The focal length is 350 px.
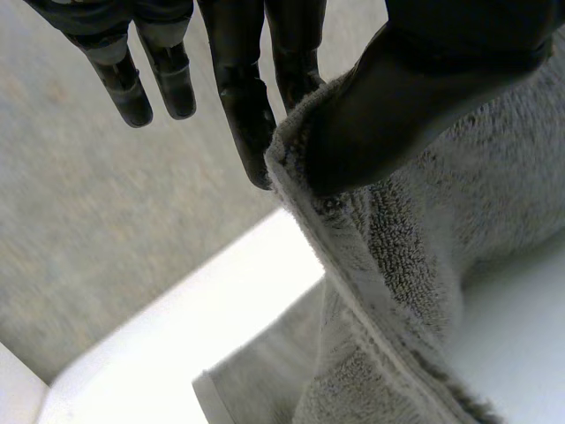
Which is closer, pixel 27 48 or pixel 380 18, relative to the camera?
pixel 27 48

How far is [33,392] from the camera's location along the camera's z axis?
1.849ft

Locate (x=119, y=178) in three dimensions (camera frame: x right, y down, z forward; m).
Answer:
(-0.304, -0.067, 0.640)

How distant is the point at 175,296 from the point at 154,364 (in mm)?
201

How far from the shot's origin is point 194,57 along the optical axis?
0.68 meters

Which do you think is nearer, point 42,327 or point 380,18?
point 42,327

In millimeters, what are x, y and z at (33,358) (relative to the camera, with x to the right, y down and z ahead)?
(-441, 254, 608)

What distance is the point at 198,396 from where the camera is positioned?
1.179ft

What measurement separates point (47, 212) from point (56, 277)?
4.63 inches

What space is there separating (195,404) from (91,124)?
1.662 feet

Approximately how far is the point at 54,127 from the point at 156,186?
7.62 inches

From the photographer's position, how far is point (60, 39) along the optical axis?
0.58m

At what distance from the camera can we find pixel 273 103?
760 mm

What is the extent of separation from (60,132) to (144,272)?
290mm

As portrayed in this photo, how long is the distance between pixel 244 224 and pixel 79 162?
330 millimetres

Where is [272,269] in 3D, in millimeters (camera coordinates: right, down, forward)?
(-17, 86, 543)

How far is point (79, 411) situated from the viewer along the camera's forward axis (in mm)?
458

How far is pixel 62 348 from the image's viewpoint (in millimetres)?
626

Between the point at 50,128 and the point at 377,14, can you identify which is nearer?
the point at 50,128

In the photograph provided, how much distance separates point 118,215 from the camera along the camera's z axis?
646mm

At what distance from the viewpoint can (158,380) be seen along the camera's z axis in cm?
41.9
